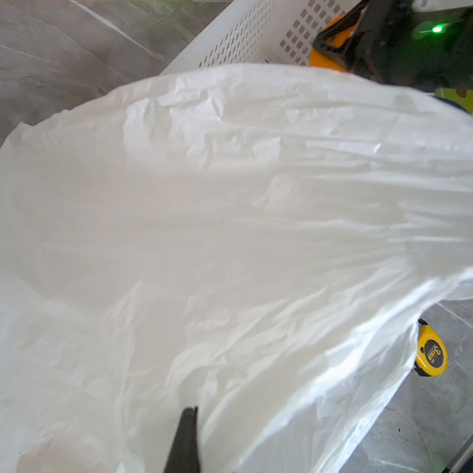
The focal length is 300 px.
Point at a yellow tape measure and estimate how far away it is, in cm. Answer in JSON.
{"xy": [432, 357], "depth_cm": 40.9}
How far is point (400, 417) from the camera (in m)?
0.40
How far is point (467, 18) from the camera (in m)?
0.22
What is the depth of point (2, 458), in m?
0.22
